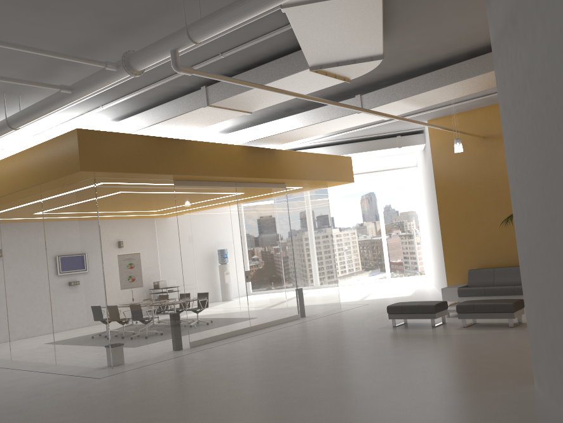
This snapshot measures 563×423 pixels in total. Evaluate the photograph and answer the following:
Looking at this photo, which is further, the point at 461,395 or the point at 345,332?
the point at 345,332

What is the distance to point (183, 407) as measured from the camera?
257 inches

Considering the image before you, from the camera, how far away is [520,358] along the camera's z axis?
7.04 m

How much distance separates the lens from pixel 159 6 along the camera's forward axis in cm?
629

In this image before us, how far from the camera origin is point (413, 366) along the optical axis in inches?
285

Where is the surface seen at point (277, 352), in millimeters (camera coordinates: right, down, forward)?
(-69, 2358, 9420)

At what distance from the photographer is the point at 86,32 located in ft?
22.2

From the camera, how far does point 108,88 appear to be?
29.4 feet

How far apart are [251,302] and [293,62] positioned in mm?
6071

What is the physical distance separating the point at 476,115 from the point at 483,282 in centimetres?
392

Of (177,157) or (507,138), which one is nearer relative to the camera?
(507,138)

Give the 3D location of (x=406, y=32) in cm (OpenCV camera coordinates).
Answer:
(174, -249, 783)

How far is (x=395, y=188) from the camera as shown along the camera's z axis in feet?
72.4

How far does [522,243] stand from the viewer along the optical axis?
5.66m

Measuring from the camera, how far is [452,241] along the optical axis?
1367cm

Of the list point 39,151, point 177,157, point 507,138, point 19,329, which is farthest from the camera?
point 19,329

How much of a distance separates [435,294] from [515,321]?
18.6 ft

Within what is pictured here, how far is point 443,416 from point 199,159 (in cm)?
726

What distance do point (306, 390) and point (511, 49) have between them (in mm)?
4313

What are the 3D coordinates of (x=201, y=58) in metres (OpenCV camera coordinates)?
(-1.12, -2.16, 8.02)

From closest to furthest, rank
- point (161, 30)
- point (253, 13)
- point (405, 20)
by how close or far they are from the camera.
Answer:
1. point (253, 13)
2. point (161, 30)
3. point (405, 20)

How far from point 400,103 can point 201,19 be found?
198 inches
